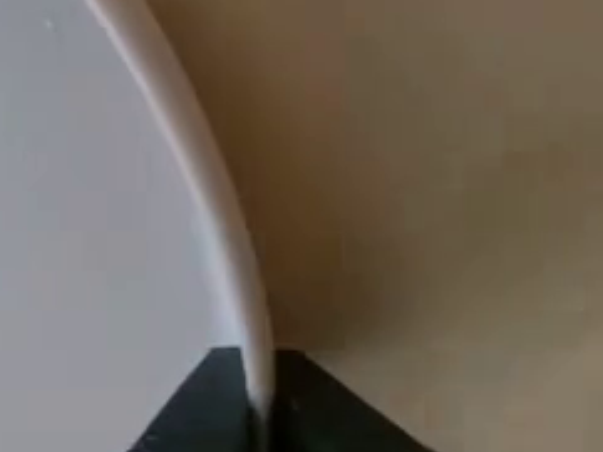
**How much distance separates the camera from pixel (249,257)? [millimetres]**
~101 mm

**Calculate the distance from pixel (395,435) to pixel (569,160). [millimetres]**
~37 mm

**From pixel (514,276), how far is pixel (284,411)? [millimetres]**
~34 mm

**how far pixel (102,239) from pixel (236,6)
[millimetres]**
~37 mm

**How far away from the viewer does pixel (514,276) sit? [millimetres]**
~102 mm

